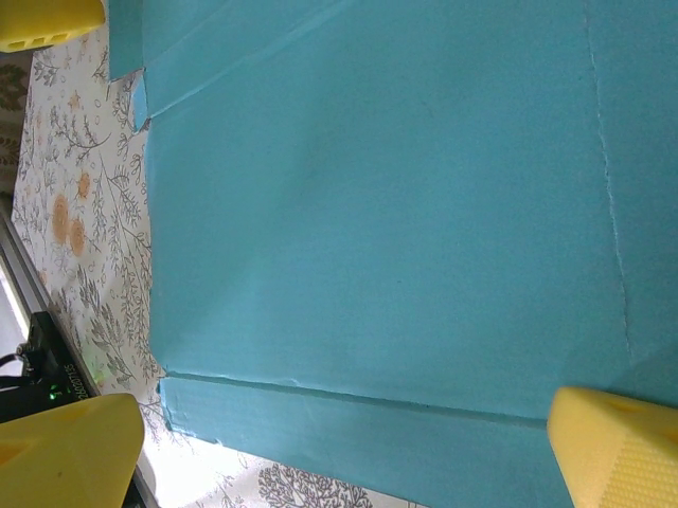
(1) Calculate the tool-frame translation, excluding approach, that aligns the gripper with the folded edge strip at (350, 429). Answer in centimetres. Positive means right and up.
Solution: (0.2, -3.8)
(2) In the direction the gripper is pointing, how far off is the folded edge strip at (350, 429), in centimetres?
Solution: 2.9
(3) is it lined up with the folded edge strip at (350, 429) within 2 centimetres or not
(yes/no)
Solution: No
